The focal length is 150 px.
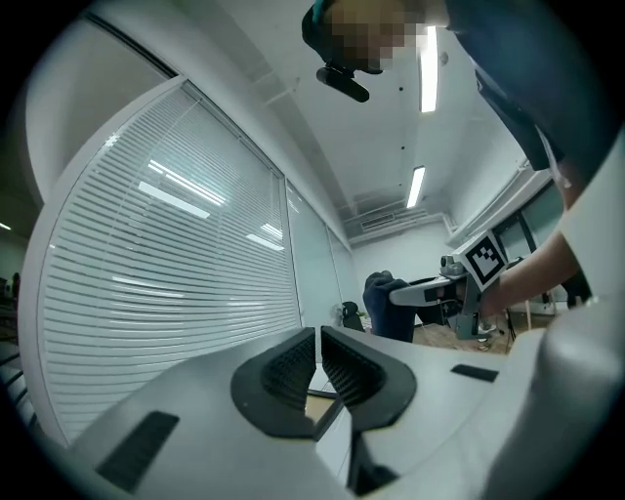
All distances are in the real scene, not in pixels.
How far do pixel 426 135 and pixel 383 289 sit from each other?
2900 millimetres

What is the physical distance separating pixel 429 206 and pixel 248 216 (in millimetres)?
4294

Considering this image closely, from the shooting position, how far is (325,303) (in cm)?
139.4

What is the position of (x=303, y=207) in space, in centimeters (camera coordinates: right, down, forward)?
(-12.6, -48.4, 157.1)

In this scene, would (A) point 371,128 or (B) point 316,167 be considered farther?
(B) point 316,167

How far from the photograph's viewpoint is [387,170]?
2.49 m

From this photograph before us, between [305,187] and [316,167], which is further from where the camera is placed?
[316,167]

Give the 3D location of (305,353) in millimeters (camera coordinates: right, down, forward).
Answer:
(-6, 66, 84)

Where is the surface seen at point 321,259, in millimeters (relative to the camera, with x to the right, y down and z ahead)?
(79, 87, 1644)

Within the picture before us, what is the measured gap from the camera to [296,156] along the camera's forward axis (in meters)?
1.78

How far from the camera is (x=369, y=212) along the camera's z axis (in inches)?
134.87

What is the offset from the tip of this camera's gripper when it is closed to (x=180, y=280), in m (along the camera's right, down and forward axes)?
(-0.428, 0.038, 0.252)

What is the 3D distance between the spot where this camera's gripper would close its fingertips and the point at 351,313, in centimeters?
180.5

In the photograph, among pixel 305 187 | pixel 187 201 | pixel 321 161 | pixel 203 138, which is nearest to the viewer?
pixel 187 201

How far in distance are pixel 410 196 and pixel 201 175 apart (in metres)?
3.17

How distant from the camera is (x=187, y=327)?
339mm

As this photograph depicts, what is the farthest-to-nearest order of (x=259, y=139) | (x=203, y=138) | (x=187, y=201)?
(x=259, y=139) > (x=203, y=138) > (x=187, y=201)

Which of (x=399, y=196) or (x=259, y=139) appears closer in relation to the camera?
(x=259, y=139)

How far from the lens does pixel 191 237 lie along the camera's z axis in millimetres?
435

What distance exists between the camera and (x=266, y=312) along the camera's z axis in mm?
680

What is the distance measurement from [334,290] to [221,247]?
4.722ft

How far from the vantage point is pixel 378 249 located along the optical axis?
12.355ft

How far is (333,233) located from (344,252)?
602mm

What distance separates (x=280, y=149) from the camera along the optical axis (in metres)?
1.35

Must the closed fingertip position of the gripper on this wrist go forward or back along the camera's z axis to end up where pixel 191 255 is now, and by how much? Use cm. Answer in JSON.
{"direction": "forward", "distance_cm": 31.1}

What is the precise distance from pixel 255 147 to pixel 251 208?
585 millimetres

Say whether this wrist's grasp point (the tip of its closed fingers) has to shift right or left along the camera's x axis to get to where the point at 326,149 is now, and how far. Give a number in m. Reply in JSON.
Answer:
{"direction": "right", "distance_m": 0.180}
